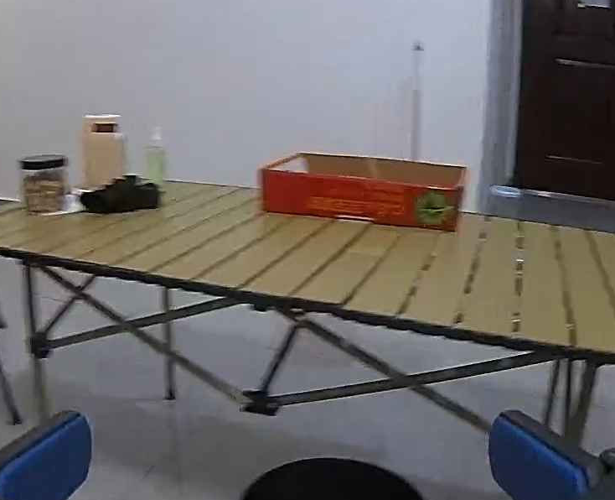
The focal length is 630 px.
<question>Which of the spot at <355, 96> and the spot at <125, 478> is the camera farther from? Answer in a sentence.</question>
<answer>Of the spot at <355, 96> and the spot at <125, 478>, the more distant from the viewpoint is the spot at <355, 96>.</answer>
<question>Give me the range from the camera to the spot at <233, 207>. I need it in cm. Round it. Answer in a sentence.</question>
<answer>Measured from the camera, the spot at <233, 207> is 107 cm away.</answer>
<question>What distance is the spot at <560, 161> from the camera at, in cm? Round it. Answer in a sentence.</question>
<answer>The estimated depth of the spot at <560, 161> from the camera is 415 cm.</answer>
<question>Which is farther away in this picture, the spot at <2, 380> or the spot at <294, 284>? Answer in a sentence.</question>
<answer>Of the two, the spot at <2, 380> and the spot at <294, 284>, the farther is the spot at <2, 380>.</answer>
